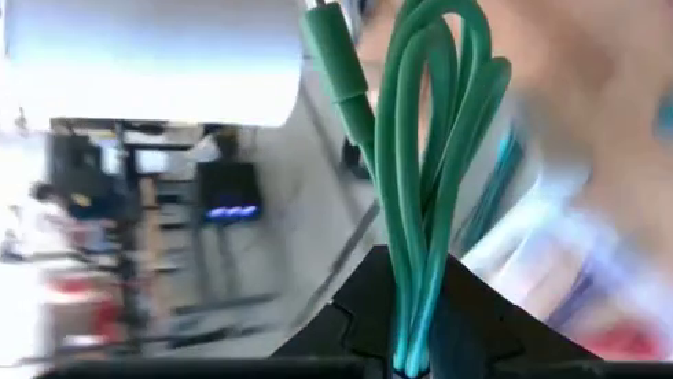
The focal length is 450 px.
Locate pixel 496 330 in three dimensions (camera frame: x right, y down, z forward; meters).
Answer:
(0.023, 0.021, 0.063)

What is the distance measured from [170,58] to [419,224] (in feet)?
1.345

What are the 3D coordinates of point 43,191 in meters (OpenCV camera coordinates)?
(-2.389, 0.018, 3.841)

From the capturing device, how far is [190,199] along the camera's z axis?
4.150m

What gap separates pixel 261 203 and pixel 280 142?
2.122 feet

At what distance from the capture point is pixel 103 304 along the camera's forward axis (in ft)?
12.279

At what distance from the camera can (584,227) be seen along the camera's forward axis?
0.372 meters

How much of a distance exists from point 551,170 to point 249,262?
396.9cm

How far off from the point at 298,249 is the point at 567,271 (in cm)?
293.6

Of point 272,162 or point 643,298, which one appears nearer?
point 643,298

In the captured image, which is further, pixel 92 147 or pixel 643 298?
pixel 92 147

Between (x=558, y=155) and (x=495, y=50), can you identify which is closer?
(x=558, y=155)

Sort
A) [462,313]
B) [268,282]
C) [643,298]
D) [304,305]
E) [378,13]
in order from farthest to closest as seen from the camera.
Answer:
[268,282] → [304,305] → [378,13] → [643,298] → [462,313]

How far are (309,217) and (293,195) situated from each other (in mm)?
360

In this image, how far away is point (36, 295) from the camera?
3660 mm

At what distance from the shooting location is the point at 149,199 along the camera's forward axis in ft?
13.299

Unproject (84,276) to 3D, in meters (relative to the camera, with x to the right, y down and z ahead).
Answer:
(-2.019, 0.704, 3.746)

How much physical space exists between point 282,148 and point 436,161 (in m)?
3.570

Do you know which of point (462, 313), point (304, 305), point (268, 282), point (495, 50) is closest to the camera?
point (462, 313)

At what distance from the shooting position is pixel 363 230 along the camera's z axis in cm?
245.4

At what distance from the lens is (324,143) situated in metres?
2.934

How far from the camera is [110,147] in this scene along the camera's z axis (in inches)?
162.04

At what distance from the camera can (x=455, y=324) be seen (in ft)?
0.236
